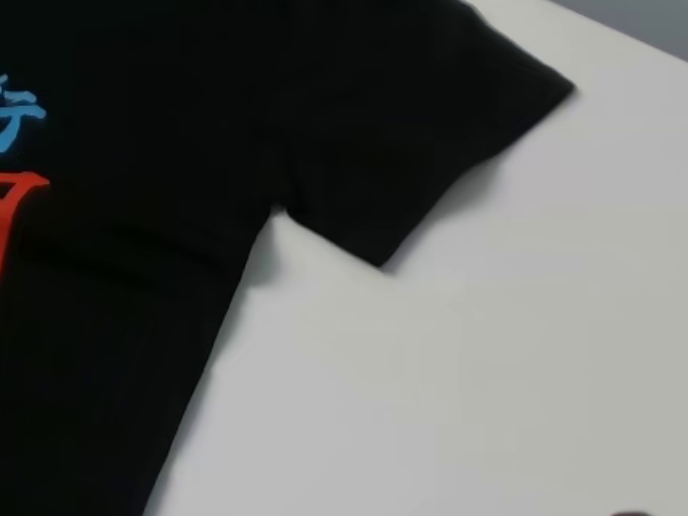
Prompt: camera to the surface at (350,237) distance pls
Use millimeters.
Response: approximately 500 millimeters

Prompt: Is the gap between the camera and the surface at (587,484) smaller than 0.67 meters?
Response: yep

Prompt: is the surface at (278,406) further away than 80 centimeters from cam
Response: nope

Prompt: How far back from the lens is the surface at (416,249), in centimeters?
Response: approximately 50.5 centimeters

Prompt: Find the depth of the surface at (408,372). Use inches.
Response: approximately 18.6 inches

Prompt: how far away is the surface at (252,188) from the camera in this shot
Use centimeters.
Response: approximately 50.3 centimeters

